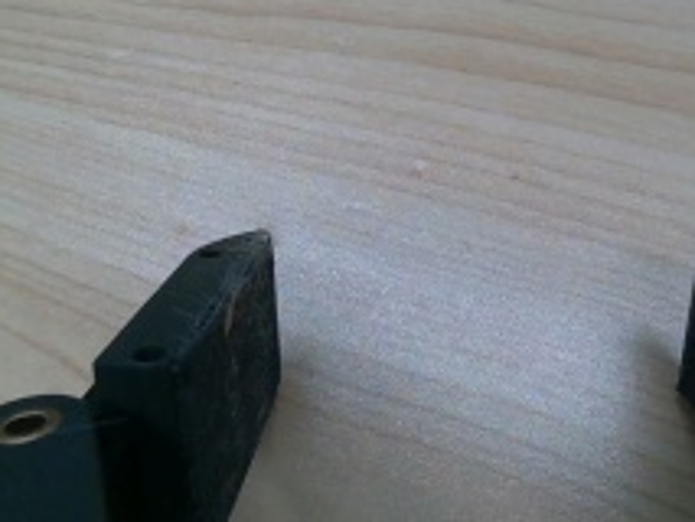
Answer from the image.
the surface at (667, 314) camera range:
10.7 centimeters
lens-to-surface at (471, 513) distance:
9.6 centimeters
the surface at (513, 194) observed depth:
12.0 centimeters
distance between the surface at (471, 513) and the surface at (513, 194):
5.4 centimeters
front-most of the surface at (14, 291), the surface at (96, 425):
The surface at (96, 425)
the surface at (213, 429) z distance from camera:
7.3 centimeters
